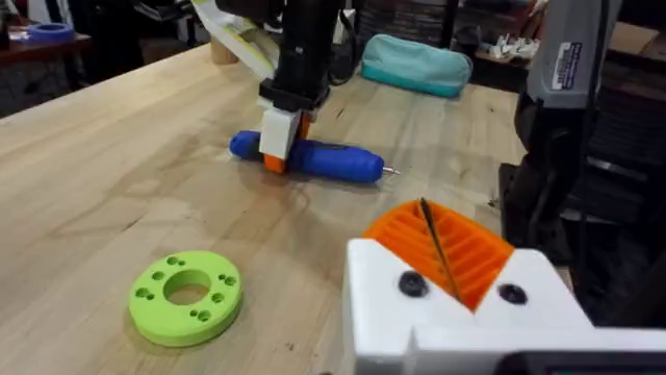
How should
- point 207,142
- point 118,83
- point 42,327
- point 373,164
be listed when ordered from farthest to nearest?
point 118,83, point 207,142, point 373,164, point 42,327

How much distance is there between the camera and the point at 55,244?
0.358 m

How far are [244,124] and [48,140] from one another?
0.851ft

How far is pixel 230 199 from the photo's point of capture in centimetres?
44.4

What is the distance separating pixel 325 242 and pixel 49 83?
8.701 ft

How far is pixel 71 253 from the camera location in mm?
352

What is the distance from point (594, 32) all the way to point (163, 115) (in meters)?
0.563

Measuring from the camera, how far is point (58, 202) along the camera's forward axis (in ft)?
1.331

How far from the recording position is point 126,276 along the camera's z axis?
33.8 cm

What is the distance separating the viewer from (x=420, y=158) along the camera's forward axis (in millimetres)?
576

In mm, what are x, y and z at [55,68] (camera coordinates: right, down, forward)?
(-1677, -752, 2314)

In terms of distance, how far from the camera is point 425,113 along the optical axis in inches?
28.63

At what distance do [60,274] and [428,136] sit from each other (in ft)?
1.750

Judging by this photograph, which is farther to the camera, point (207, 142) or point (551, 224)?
point (207, 142)

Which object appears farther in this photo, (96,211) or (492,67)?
(492,67)

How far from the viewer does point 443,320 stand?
0.104m

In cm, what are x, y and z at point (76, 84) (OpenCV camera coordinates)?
(-153.3, -64.3, 228.9)

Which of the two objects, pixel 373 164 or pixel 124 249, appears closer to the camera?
pixel 124 249

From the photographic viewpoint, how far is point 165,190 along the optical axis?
445mm

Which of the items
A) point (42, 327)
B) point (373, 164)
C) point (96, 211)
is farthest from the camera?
point (373, 164)

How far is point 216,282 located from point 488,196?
369 mm

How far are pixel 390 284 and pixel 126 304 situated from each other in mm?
282

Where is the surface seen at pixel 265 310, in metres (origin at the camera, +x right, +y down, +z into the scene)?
(-0.055, 0.102, 0.325)
